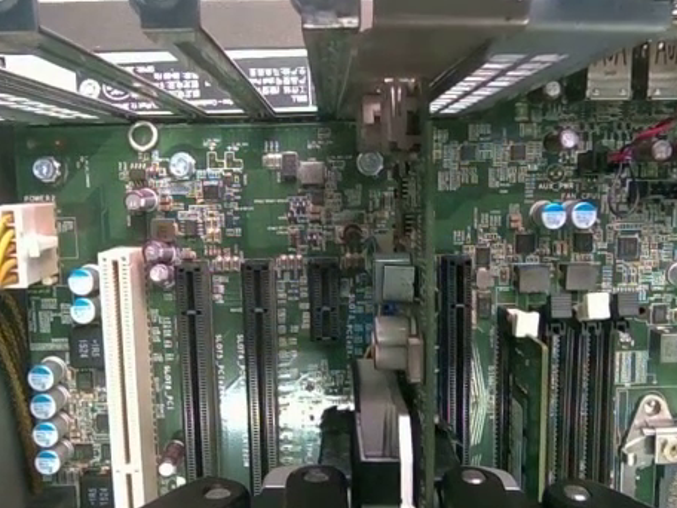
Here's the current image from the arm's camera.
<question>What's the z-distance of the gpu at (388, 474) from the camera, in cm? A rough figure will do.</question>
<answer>The gpu at (388, 474) sits about 12 centimeters away.</answer>
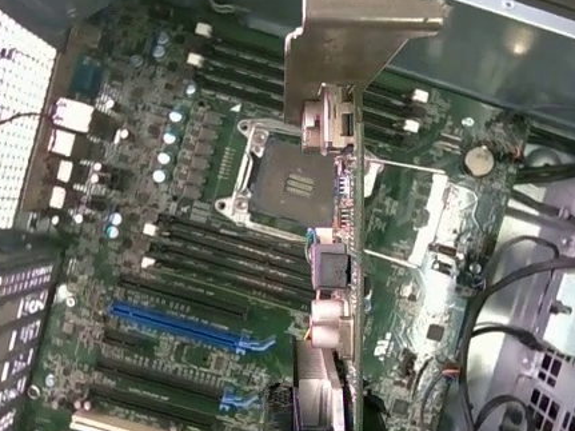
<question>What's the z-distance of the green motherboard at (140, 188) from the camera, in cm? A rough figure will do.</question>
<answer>The green motherboard at (140, 188) sits about 36 centimeters away.</answer>
